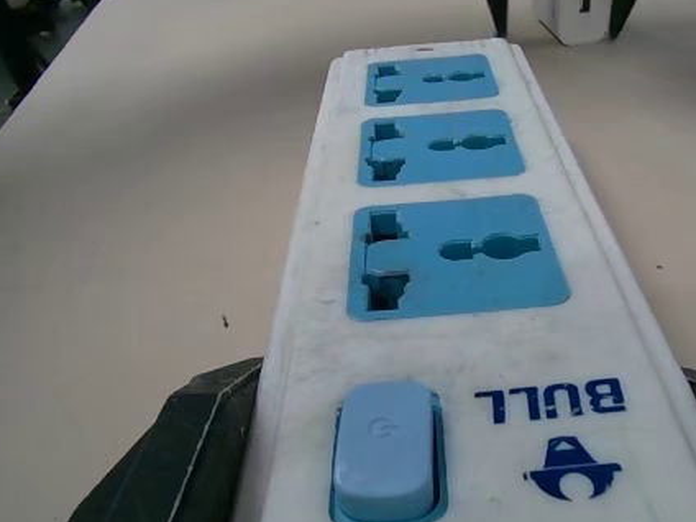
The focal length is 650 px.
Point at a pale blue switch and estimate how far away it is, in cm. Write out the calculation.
Position in the image: (384, 476)
Edge pixels: (335, 452), (435, 452)
Size in pixels = 435 - 335 = 100 px
True size: about 1.1 cm
Distance from the camera = focal length * true size / size in pixels = 650 * 1.1 / 100 = 7.2 cm
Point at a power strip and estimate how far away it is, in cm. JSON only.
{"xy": [488, 475], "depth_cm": 6.9}
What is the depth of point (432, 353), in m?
0.084
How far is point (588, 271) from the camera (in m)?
0.097
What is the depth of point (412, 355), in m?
0.084
